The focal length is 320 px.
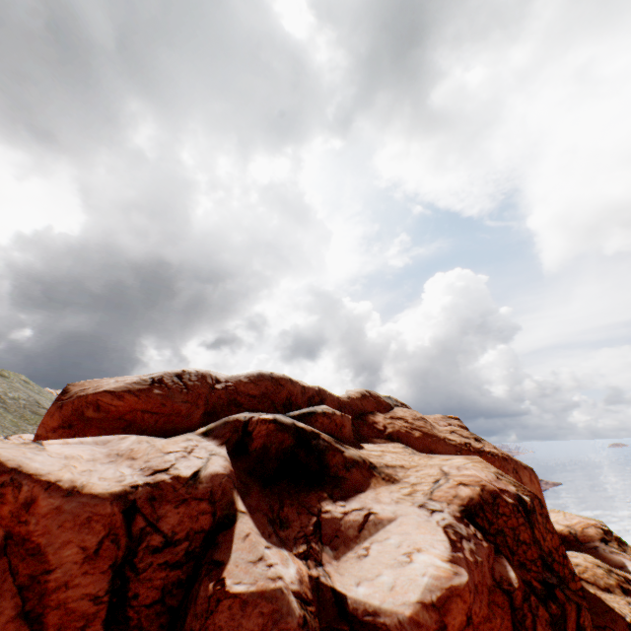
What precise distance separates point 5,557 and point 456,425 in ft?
153

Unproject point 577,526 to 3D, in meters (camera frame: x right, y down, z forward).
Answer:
(29.12, 23.52, 35.09)

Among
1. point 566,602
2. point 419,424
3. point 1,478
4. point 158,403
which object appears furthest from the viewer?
point 419,424

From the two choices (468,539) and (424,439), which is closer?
(468,539)

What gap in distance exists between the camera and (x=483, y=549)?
13.8 metres

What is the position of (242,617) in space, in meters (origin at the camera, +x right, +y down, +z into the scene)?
(-2.42, 9.97, 10.41)

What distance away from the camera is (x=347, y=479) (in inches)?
743

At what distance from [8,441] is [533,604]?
32331 millimetres

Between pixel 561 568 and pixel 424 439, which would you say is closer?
pixel 561 568

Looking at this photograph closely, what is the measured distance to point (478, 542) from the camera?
14.2 meters

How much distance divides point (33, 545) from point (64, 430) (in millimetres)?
13572

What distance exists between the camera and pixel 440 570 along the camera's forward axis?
38.7ft

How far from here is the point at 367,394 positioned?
34.7 metres

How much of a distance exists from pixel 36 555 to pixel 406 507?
15.5m

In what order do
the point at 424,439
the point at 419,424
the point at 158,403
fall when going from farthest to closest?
the point at 419,424 → the point at 424,439 → the point at 158,403

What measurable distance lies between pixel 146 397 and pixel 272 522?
13366mm

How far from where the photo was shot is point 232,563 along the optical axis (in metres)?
12.1

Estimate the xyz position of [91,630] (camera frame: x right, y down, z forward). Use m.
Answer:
(-7.75, 10.88, 10.90)

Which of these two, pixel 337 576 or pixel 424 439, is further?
pixel 424 439

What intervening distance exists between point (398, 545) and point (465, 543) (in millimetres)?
2865

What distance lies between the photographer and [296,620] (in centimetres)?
1047

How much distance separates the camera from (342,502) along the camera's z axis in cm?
1692

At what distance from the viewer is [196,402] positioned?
24391mm
